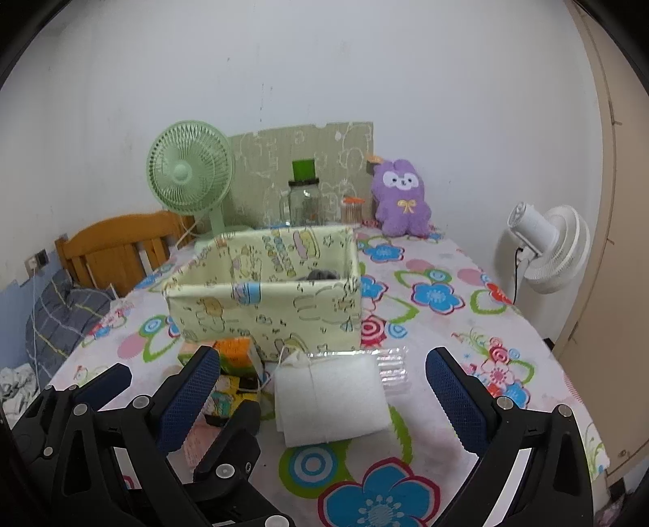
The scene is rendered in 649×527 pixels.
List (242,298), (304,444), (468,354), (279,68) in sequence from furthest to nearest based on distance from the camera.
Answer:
1. (279,68)
2. (468,354)
3. (242,298)
4. (304,444)

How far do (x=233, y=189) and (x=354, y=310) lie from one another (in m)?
0.606

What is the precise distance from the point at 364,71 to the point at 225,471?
2.487ft

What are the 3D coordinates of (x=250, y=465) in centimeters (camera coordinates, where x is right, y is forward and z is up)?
(-2.8, 7.4, -7.3)

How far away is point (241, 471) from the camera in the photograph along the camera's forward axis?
0.216ft

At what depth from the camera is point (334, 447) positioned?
163mm

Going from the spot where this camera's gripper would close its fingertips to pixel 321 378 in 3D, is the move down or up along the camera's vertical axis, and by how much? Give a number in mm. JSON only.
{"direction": "down", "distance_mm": 41}

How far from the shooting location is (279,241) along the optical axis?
1.100 feet

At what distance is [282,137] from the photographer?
0.590 meters

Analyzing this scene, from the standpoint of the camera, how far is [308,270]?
0.347 m

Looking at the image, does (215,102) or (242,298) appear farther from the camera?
(215,102)

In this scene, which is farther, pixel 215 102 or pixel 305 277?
pixel 215 102

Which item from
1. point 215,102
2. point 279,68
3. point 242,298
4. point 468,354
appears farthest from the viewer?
point 215,102

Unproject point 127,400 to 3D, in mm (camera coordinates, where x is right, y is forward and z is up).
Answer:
(-219, 192, -138)

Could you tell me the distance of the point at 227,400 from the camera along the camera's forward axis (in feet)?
0.570

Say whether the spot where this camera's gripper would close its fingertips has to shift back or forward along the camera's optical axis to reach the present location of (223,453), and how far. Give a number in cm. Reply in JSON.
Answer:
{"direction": "back", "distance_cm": 6.0}

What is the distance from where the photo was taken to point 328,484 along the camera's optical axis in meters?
0.134

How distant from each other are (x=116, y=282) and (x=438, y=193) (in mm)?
1242

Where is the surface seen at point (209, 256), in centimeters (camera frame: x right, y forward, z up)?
(-14.8, 30.3, 2.8)

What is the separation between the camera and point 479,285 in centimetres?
34.5

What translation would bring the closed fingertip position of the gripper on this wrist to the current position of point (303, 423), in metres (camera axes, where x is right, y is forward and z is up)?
(-0.015, 0.035, -0.073)

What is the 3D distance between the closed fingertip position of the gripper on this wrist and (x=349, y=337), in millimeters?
97

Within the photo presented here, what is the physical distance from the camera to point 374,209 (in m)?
0.674

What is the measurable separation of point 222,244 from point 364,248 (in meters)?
0.283

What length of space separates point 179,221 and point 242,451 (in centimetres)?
74.7

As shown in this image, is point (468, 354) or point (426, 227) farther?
point (426, 227)

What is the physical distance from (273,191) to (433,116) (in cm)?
50.1
